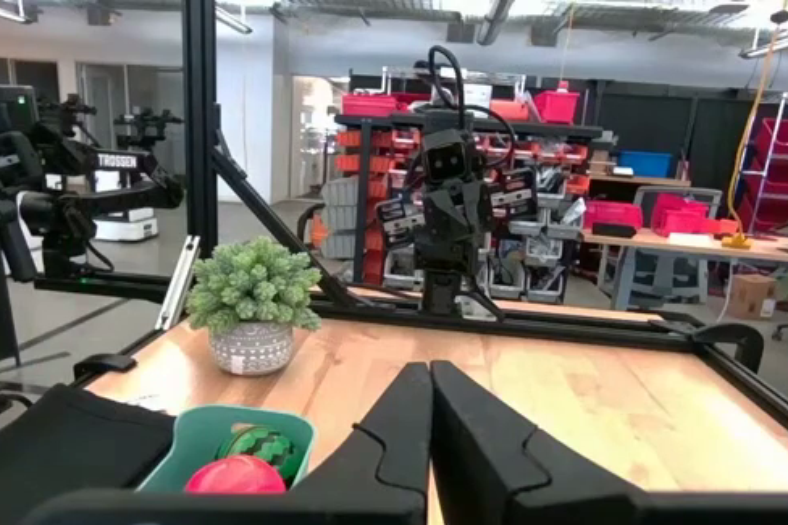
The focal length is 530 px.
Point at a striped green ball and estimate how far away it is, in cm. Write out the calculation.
Location: (260, 441)
Opposite edges: (231, 438), (299, 464)
Span in pixels = √((299 - 231)² + (464 - 438)²) = 73 px
Actual span ≈ 4.9 cm
Depth = focal length · actual span / span in pixels = 530 · 4.9 / 73 = 35.6 cm
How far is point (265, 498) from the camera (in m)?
0.04
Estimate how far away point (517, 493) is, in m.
0.06
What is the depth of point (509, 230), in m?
2.12
